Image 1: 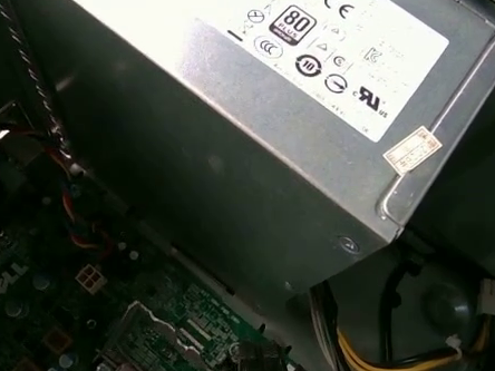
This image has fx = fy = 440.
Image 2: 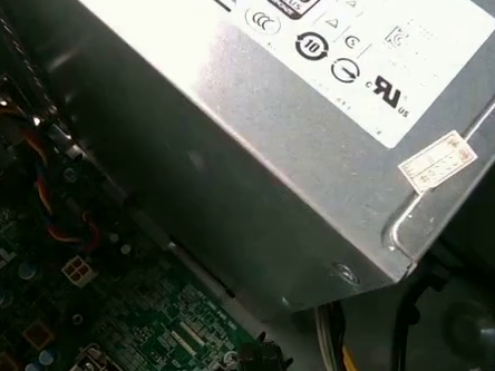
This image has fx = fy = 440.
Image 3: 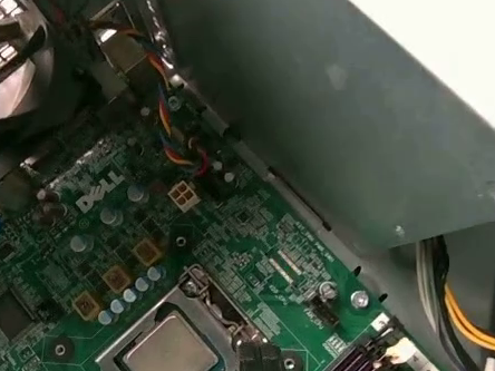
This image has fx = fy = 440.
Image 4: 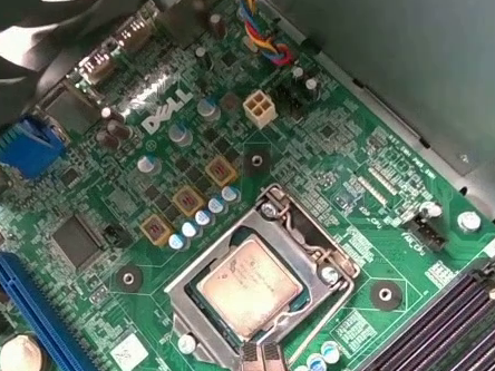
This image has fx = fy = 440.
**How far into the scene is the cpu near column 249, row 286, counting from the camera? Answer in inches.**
6.9 inches

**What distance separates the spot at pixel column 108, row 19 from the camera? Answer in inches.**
5.9 inches

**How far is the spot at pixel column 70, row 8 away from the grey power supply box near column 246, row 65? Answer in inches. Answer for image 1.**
1.9 inches

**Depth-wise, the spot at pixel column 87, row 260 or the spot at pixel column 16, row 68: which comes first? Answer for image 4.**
The spot at pixel column 16, row 68

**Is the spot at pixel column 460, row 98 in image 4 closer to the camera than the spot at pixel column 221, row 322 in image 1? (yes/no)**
Yes

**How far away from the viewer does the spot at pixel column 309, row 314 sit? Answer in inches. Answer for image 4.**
7.0 inches

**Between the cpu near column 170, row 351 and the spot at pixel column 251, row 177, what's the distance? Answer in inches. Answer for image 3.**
3.5 inches

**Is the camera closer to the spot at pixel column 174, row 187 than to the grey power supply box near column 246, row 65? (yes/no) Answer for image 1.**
No

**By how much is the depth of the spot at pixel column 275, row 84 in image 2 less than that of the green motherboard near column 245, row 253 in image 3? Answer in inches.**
4.9 inches

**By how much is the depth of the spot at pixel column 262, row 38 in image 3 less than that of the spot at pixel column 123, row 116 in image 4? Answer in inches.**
3.1 inches

